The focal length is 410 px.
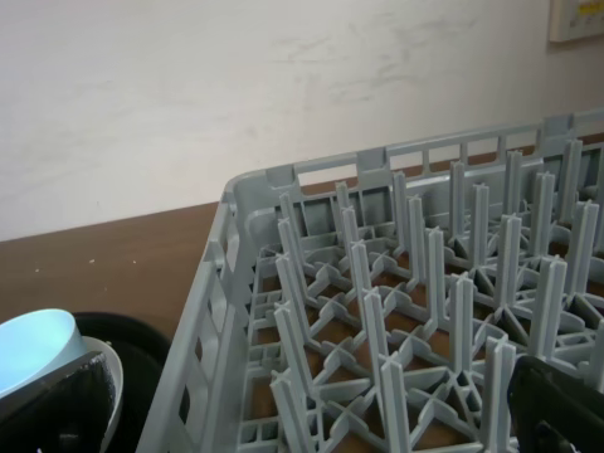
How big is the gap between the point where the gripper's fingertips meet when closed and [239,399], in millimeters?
204

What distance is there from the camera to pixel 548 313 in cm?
24.9

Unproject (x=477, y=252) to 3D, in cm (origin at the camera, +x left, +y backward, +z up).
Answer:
(-15.1, -35.1, -2.2)

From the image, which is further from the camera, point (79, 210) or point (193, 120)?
point (79, 210)

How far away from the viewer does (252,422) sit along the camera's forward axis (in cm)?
26.3

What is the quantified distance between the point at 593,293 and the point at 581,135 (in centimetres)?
18.2

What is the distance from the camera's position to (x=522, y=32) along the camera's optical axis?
0.541 meters

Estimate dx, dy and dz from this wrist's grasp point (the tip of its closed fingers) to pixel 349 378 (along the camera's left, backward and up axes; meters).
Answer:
(-0.033, -0.195, -0.073)

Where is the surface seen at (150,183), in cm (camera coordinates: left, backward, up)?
(23.3, -62.7, 6.7)

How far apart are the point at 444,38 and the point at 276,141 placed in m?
0.269

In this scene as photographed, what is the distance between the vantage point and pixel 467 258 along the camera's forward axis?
37.8 cm

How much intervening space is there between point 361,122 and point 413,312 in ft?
1.116

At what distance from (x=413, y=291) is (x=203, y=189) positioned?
391 mm

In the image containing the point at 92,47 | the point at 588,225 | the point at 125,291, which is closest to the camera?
the point at 588,225

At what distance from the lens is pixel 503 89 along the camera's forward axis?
57.5cm

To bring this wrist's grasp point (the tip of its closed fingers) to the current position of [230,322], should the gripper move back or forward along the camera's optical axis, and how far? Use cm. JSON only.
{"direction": "forward", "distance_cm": 19.8}

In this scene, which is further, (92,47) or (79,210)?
(79,210)

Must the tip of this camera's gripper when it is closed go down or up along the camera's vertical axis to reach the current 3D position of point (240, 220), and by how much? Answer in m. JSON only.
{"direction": "up", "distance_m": 0.040}

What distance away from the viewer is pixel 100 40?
1.752ft

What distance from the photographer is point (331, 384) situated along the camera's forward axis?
0.906ft

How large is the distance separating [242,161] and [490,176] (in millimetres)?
346

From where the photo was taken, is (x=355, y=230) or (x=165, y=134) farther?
(x=165, y=134)

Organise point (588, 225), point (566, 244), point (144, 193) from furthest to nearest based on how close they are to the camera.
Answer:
point (144, 193) → point (566, 244) → point (588, 225)

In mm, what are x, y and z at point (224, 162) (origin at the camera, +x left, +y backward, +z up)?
(116, -615, 95)

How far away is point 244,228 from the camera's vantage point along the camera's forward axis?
418mm

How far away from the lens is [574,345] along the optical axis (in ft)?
0.883

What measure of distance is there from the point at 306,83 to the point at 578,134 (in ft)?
1.089
